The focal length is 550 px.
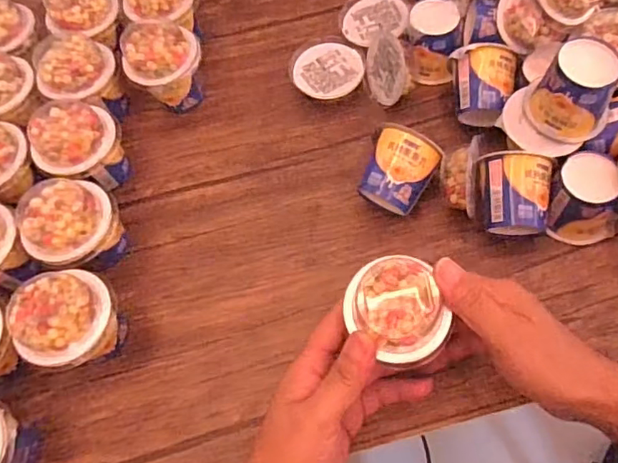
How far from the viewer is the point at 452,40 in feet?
1.615

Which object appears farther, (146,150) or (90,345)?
(146,150)

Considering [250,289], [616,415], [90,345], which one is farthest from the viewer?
[250,289]

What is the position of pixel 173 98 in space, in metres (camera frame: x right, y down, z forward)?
(-0.126, -0.128, 0.536)

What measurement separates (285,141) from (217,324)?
18.1 cm

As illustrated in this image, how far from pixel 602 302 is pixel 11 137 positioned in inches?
20.15

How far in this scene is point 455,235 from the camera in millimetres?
467

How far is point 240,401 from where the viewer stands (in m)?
0.445

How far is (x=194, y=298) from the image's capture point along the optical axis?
0.485m

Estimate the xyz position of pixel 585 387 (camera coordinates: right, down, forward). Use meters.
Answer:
(0.160, 0.090, 0.306)

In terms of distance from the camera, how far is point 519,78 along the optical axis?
1.520 ft

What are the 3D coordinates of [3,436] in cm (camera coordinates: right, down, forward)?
(-20.0, 13.5, 40.6)

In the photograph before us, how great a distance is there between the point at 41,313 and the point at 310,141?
26.0 centimetres

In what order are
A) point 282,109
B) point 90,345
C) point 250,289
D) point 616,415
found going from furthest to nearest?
point 282,109 > point 250,289 > point 90,345 > point 616,415

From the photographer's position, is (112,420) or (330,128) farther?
(330,128)

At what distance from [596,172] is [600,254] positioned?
7.7cm

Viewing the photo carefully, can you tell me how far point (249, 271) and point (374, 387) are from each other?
15.7cm

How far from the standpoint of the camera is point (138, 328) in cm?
47.8

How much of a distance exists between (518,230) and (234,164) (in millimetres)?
267

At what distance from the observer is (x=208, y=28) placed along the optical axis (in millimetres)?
606

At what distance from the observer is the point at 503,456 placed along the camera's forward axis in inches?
30.74

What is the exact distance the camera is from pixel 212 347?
46.6cm

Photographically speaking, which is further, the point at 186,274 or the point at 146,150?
the point at 146,150
